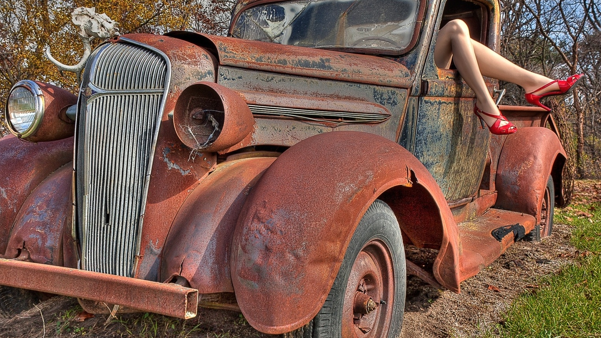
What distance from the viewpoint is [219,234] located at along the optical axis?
1.90 metres

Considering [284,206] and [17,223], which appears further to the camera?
[17,223]

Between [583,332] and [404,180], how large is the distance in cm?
136

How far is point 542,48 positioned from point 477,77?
981cm

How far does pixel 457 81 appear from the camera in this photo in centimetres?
329

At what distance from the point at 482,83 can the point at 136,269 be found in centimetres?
239

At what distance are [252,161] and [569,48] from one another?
12463 millimetres

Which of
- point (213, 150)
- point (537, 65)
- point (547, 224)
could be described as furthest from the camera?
point (537, 65)

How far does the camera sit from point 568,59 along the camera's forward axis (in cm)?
1194

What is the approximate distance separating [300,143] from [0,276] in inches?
54.9

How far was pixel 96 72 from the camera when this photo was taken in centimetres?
227

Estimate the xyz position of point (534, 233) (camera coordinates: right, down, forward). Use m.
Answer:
(2.13, 0.59, 4.61)

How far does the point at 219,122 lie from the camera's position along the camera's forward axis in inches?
81.6

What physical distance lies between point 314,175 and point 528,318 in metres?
1.68

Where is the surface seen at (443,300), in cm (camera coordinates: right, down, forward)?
(89, 82, 314)

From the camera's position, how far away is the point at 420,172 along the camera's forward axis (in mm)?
2265

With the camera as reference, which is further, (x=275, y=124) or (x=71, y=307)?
(x=71, y=307)

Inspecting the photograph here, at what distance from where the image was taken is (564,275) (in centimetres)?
364

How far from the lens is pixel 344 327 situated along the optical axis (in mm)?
2043

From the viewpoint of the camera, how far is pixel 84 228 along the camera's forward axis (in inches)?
84.6

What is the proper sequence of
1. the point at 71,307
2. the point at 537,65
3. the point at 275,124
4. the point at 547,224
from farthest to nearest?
the point at 537,65
the point at 547,224
the point at 71,307
the point at 275,124

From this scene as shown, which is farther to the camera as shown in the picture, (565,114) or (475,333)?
(565,114)

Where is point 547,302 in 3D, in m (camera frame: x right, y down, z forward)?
(1.45, 0.79, 3.00)
